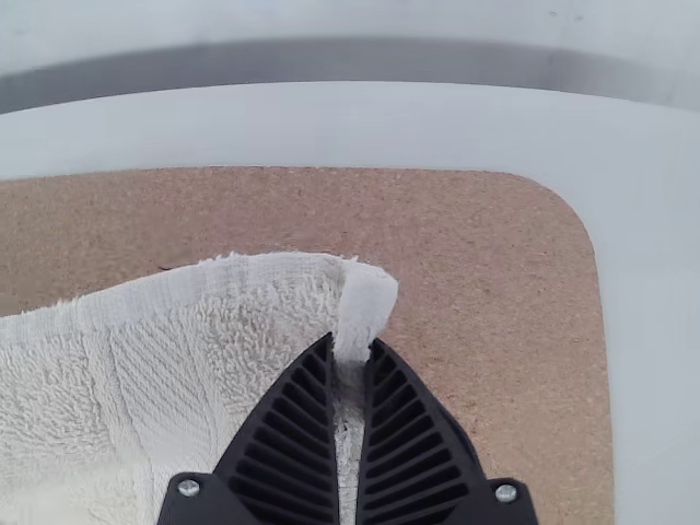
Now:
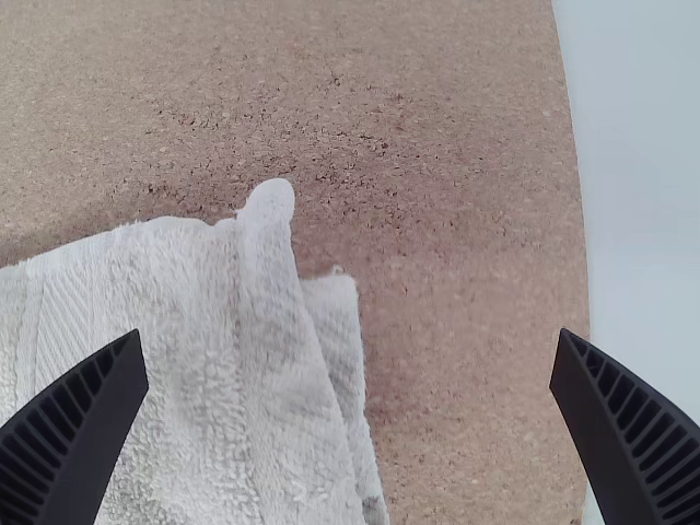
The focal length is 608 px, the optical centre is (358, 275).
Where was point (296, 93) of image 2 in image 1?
hidden
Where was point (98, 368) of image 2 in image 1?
on the gripper
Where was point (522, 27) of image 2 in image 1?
[575, 321]
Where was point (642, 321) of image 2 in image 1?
out of view
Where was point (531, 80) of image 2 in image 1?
[581, 374]
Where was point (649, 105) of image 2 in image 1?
[675, 372]
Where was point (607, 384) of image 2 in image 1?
on the gripper
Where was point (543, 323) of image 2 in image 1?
out of view
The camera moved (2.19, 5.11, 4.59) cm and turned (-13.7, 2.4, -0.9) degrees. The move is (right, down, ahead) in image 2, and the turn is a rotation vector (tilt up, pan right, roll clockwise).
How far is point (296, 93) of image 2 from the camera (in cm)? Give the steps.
Match in image 1: hidden, so can't triangulate
Estimated depth ≈ 17.8 cm
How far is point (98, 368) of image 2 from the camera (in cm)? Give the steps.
Match in image 1: it moves with the camera, so can't triangulate
Estimated depth ≈ 11.4 cm
